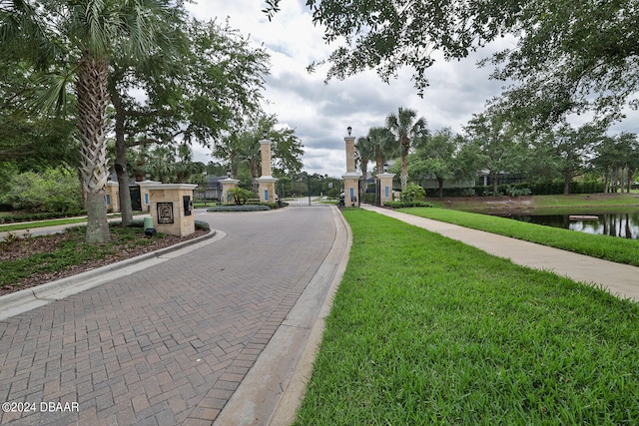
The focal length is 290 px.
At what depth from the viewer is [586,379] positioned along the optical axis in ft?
6.70

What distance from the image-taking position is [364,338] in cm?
277

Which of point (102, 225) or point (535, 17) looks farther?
point (102, 225)

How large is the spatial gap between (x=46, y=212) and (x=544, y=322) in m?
26.3

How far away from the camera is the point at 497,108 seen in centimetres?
801

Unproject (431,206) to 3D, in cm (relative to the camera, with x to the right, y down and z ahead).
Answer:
(960, -60, 2472)

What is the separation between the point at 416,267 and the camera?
5.11 meters

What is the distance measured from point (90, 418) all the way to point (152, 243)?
23.3 feet

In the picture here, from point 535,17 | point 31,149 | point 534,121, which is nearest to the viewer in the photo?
point 535,17

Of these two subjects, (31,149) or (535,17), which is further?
(31,149)

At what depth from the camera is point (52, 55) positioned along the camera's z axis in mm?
7160

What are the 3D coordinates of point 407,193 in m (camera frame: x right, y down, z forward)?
(7.17, -1.62, 23.47)

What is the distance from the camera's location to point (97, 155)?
7.91m

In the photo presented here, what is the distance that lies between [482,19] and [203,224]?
1065cm

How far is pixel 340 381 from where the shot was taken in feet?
7.34

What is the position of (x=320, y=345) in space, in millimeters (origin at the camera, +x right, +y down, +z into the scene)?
(15, 1297, 2826)

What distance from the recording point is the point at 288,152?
112 ft

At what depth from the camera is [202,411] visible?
217 cm

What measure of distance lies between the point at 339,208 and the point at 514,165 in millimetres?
23478

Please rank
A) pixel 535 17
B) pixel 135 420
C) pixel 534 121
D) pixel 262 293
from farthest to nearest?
pixel 534 121 > pixel 535 17 > pixel 262 293 > pixel 135 420

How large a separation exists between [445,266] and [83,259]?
7.50 m

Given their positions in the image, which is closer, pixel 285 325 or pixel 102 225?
pixel 285 325

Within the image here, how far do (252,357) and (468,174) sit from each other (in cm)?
3568
